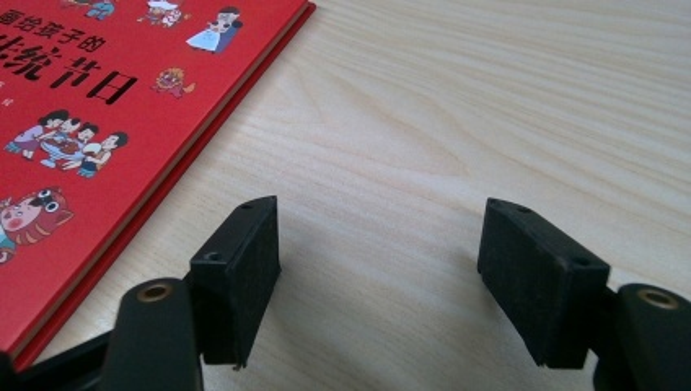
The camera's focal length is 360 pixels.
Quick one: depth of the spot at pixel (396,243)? 11.1 cm
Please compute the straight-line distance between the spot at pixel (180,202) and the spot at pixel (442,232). 8.7 cm
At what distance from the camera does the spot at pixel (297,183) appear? 12.3 cm
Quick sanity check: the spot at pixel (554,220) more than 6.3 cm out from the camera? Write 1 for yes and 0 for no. 1
